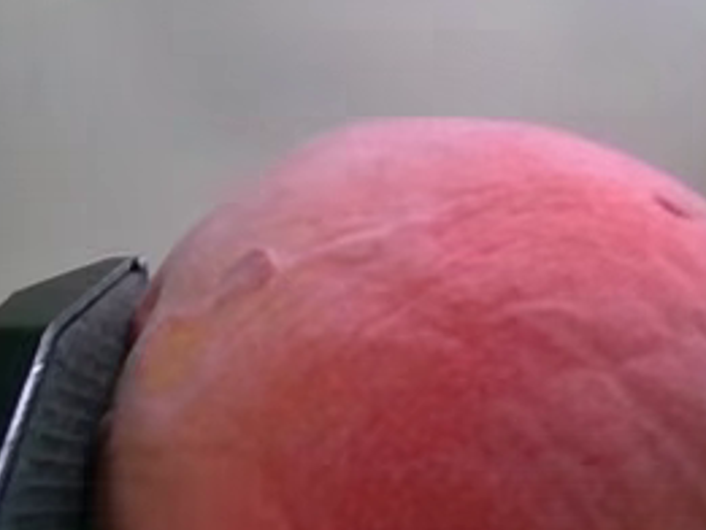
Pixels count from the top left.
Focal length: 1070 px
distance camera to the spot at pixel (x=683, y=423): 0.066 m.
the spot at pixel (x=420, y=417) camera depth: 0.064 m.
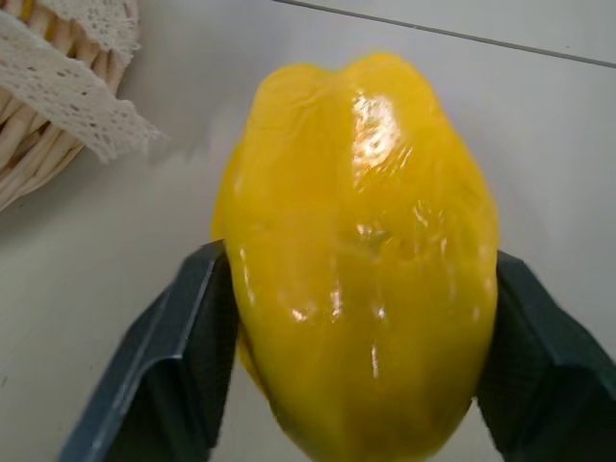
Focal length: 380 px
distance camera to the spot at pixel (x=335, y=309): 0.061 m.
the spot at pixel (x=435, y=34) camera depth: 0.165 m.
